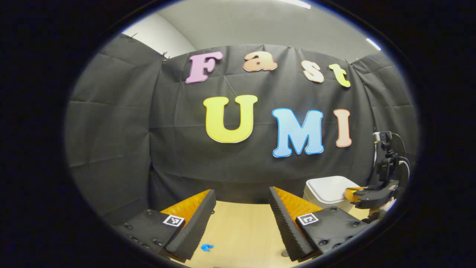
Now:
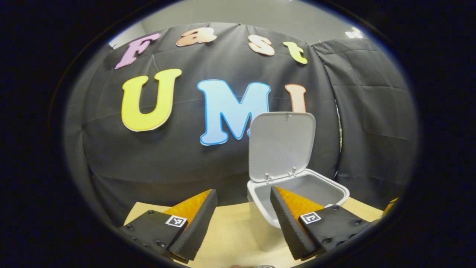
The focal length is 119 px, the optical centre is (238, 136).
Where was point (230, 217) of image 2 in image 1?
hidden
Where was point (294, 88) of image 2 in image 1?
[341, 113]
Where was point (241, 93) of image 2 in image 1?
[302, 119]
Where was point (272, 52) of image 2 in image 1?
[322, 78]
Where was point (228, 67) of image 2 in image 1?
[291, 96]
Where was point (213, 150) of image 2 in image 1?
[280, 161]
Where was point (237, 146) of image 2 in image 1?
[297, 158]
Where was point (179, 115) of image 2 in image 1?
[258, 134]
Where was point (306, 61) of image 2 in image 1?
[349, 83]
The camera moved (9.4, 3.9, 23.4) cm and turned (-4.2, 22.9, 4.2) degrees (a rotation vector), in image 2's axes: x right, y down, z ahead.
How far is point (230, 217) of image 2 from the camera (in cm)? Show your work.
Match in image 1: hidden, so can't triangulate
Depth ≈ 44.6 cm
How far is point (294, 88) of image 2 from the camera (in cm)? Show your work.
Match in image 1: (341, 113)
Lens distortion: too large to triangulate
Depth ≈ 63.5 cm
